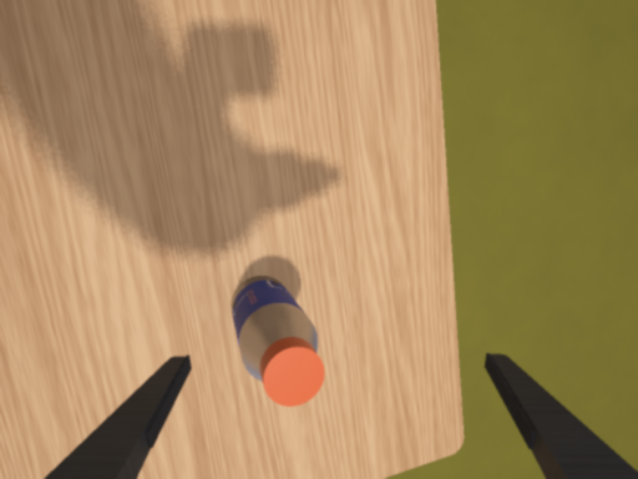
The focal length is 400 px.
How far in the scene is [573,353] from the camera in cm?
40.1

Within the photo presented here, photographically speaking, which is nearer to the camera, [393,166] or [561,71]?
[393,166]

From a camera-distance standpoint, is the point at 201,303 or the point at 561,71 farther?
the point at 561,71

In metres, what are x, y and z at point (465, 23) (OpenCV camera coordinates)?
(0.116, -0.171, 0.319)

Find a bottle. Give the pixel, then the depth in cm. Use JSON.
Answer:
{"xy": [277, 341], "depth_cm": 20.0}

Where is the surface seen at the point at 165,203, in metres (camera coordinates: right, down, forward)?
(-0.106, -0.024, 0.276)

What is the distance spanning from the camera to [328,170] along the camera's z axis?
30.5cm

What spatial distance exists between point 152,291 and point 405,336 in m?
0.206

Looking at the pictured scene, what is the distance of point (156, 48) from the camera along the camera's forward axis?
261 mm

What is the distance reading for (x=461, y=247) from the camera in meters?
0.347

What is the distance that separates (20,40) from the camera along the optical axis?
0.790 feet

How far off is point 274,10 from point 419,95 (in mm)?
124

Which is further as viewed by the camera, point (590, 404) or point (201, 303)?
point (590, 404)

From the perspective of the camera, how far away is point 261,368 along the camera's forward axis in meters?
0.196

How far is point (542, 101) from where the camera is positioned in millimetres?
349

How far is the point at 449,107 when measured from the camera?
325 millimetres

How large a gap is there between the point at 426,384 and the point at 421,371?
15 millimetres

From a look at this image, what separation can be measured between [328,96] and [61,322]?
24.2 cm
